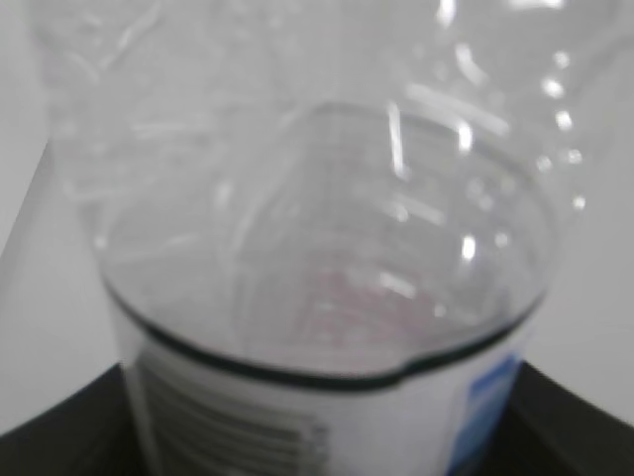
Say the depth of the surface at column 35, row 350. 38.6 cm
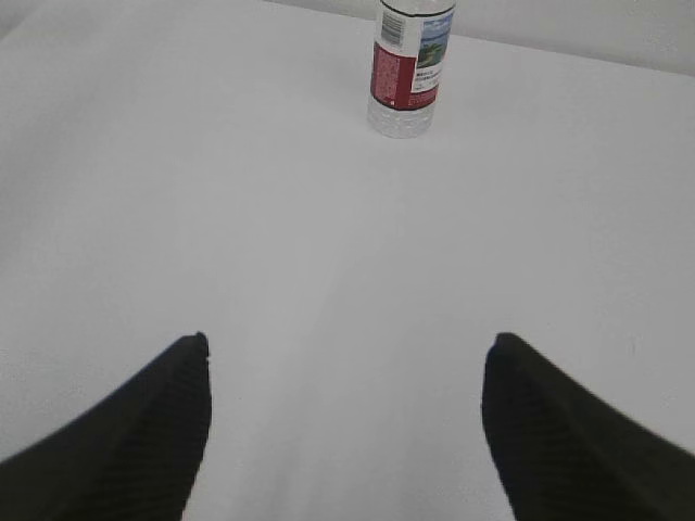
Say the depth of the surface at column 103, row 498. 7.2 cm
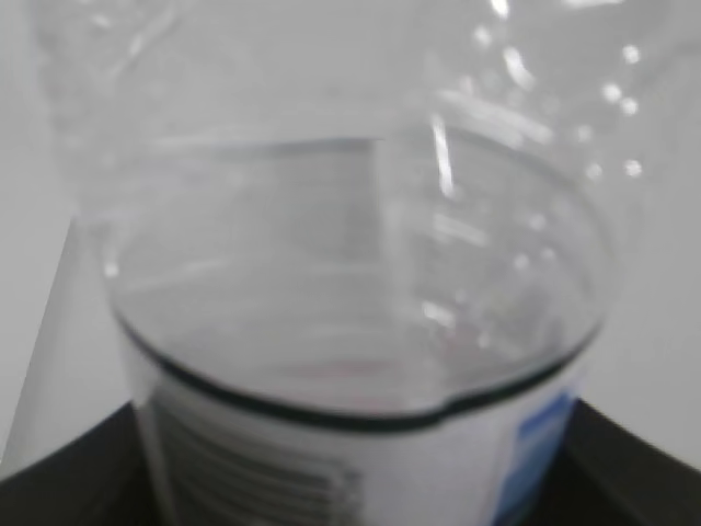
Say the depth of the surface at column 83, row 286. 43.9 cm
